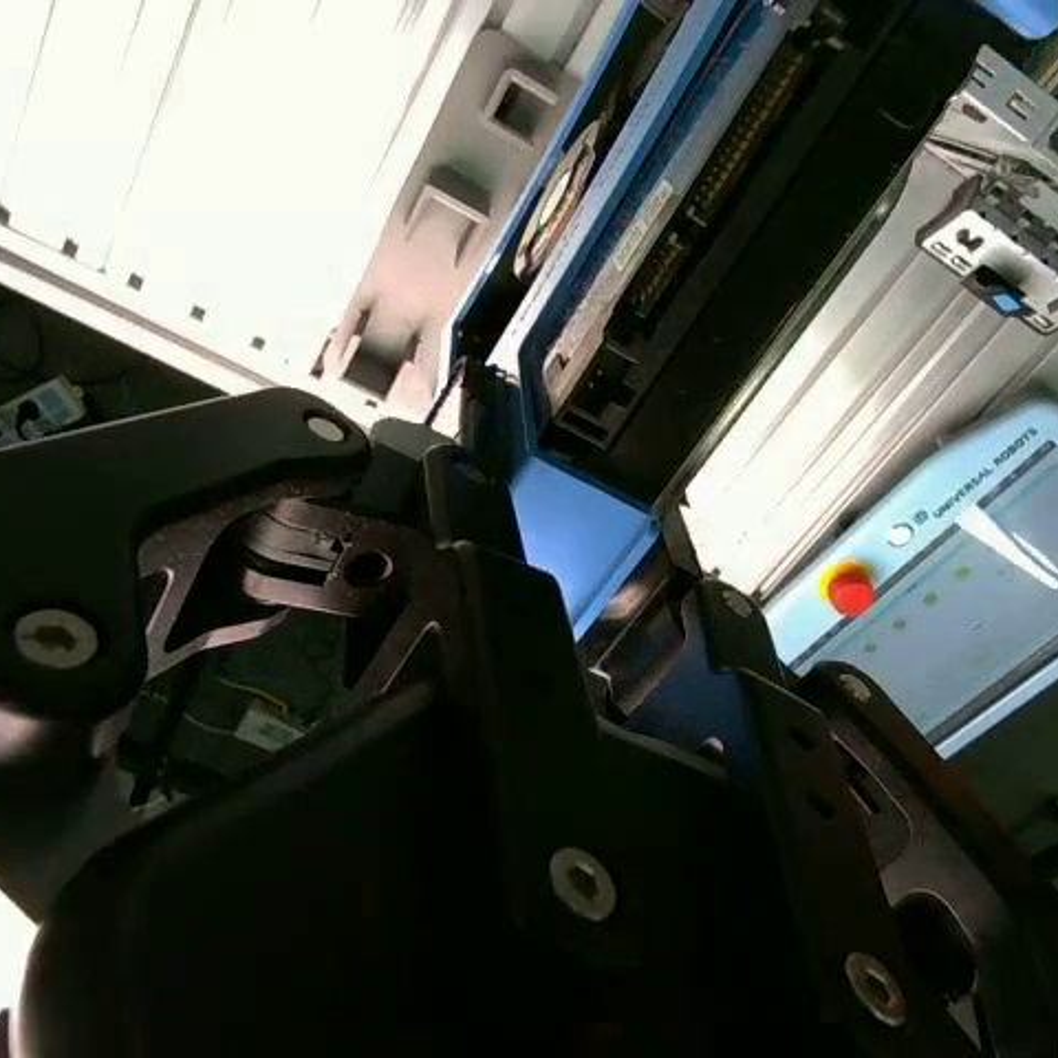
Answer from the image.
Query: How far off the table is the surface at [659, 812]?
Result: about 46.9 cm
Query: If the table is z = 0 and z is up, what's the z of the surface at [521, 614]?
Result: about 45.3 cm
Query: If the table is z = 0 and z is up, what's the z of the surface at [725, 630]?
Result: about 43.2 cm
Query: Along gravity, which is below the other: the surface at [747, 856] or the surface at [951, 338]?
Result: the surface at [951, 338]
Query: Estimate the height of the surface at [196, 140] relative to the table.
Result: about 0.0 cm
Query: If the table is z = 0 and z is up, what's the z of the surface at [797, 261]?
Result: about 40.3 cm
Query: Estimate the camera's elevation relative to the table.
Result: about 52.5 cm
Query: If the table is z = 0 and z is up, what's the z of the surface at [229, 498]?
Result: about 44.5 cm
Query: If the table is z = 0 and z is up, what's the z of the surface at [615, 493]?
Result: about 40.9 cm
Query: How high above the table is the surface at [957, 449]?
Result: about 3.2 cm
